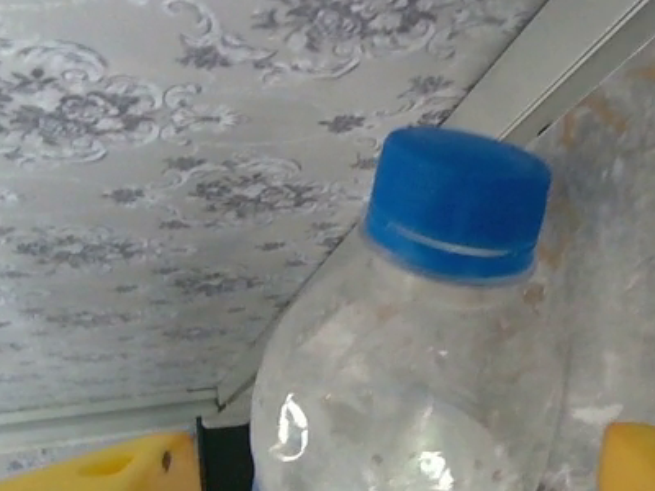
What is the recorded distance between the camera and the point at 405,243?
0.11 m

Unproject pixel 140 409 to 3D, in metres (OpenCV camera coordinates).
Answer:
(-0.202, 0.178, 0.725)

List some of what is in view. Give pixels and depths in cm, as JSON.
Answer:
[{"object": "blue-capped bottle", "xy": [415, 382], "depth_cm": 10.4}, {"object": "back wall", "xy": [113, 69], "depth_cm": 16.5}]

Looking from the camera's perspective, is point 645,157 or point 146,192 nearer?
point 645,157

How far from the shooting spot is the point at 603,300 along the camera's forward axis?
0.11 meters

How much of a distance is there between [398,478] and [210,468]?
287 mm

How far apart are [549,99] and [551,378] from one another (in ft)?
0.23

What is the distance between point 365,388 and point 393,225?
28 millimetres

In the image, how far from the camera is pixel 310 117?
0.651 ft

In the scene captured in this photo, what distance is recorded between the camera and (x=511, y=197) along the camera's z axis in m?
0.10

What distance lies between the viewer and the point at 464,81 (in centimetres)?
18.6

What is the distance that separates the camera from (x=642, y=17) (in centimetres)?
11.5

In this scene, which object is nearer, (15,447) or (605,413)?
(605,413)

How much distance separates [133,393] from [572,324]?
2.087 feet

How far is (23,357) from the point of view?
0.46m

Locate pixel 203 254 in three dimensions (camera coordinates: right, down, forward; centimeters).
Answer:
(-5.7, 0.4, 30.7)

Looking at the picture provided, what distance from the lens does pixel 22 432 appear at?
69.2 centimetres

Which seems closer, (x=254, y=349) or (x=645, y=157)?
(x=645, y=157)
